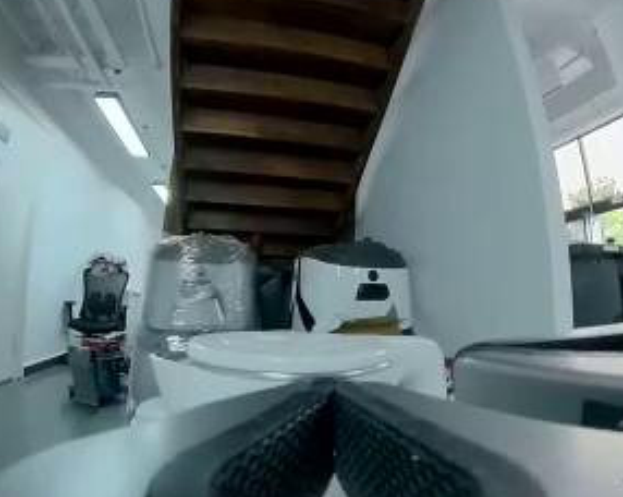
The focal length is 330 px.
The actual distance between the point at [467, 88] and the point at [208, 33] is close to 1.33 meters.
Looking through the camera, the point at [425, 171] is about 1.67 meters away.
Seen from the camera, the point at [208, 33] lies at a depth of 1.48 meters.
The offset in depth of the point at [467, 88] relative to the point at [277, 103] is -0.58 meters.
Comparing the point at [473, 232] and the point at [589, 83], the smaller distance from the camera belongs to the point at [473, 232].
